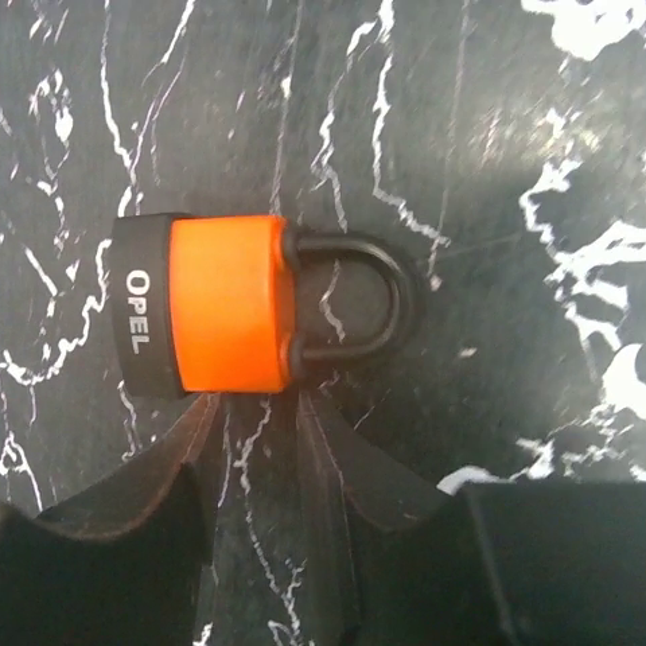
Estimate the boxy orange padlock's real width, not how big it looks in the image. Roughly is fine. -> 4 cm
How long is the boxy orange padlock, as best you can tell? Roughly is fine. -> 7 cm
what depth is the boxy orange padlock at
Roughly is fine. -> 13 cm
